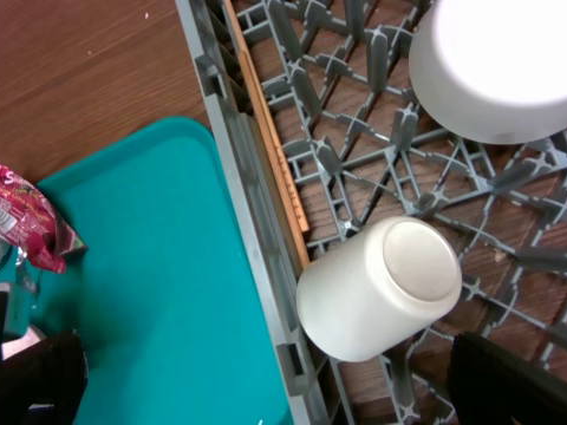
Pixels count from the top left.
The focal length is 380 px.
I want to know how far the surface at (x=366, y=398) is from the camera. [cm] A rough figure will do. roughly 30 centimetres
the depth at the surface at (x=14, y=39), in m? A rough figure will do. roughly 0.43 metres
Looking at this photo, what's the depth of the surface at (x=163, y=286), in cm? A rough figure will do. roughly 35 centimetres
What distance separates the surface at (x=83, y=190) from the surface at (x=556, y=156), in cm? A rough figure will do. roughly 41 centimetres
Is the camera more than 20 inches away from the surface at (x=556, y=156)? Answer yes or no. no
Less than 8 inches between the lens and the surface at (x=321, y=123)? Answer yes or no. no
